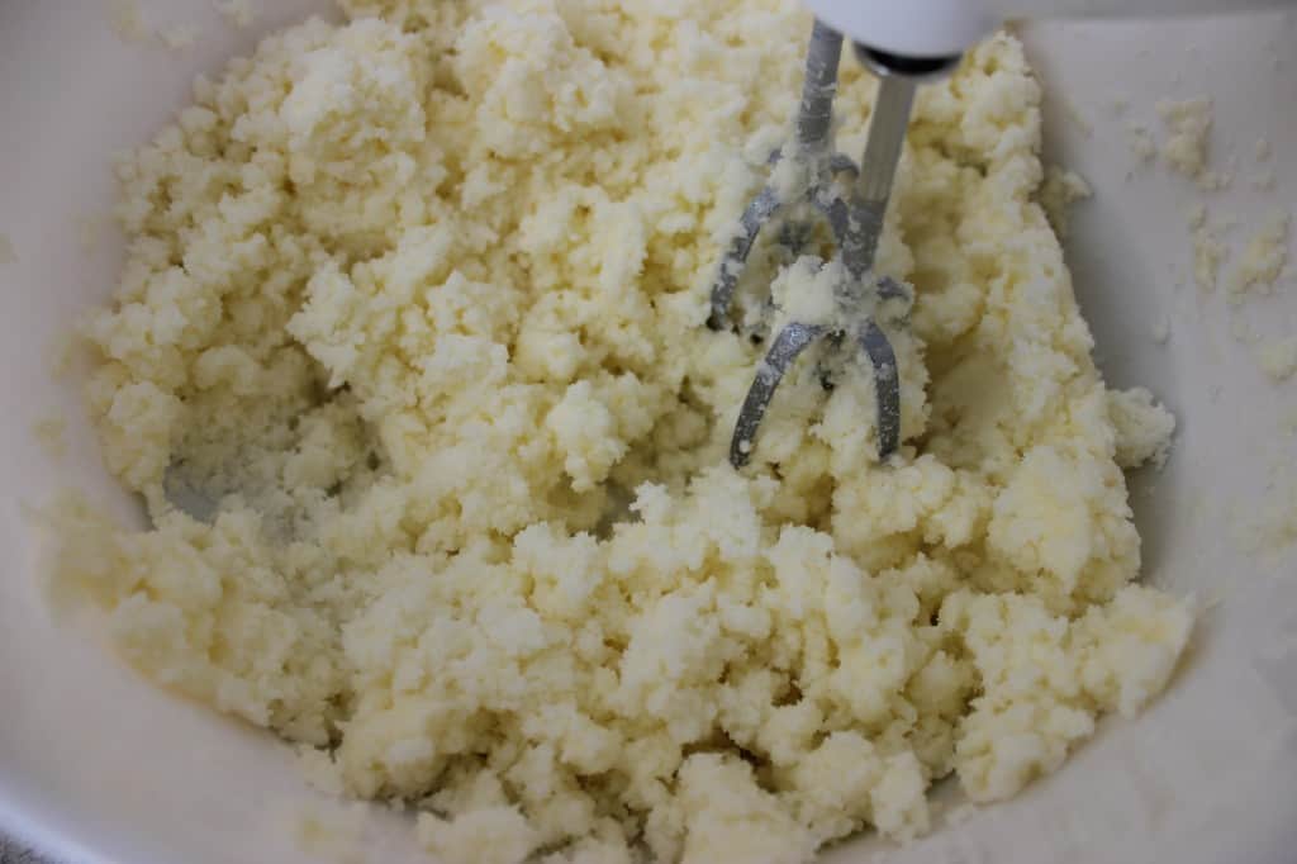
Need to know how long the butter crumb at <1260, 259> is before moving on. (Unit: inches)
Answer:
1.0
